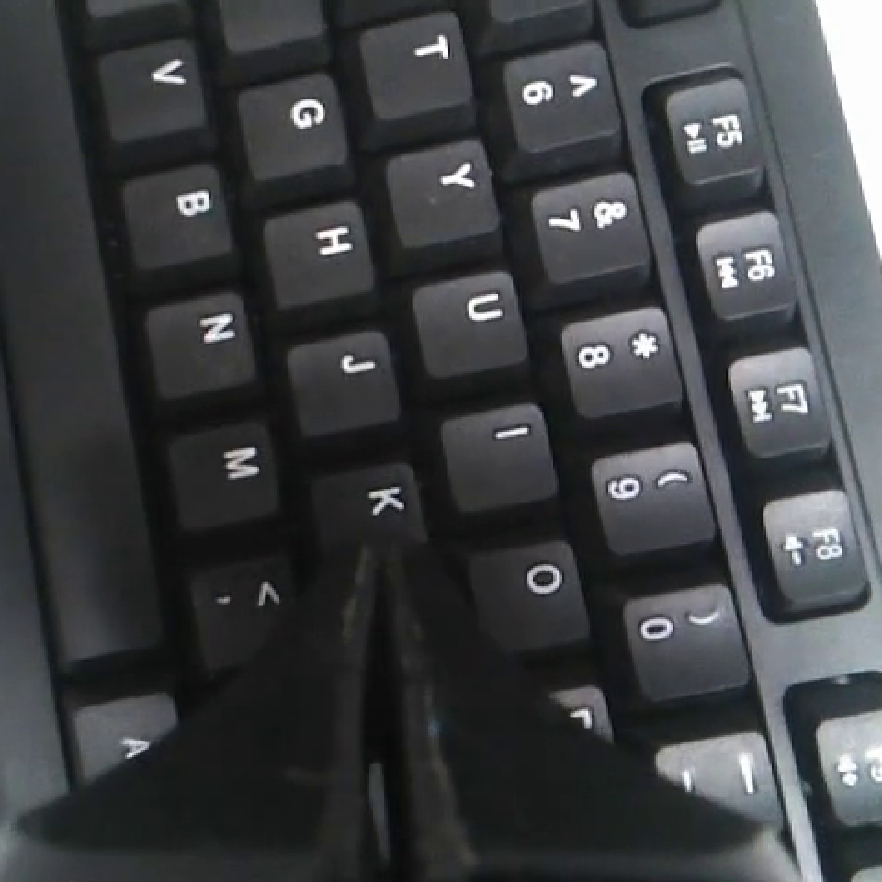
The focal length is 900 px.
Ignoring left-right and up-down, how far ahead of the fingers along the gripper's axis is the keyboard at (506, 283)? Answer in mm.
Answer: Something like 22 mm.
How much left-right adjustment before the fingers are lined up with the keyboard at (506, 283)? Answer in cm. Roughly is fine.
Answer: It's 2 cm to the right.
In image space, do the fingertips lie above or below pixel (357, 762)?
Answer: The fingertips appear above pixel (357, 762) in the photo.
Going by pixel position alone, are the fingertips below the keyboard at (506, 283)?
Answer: Yes.
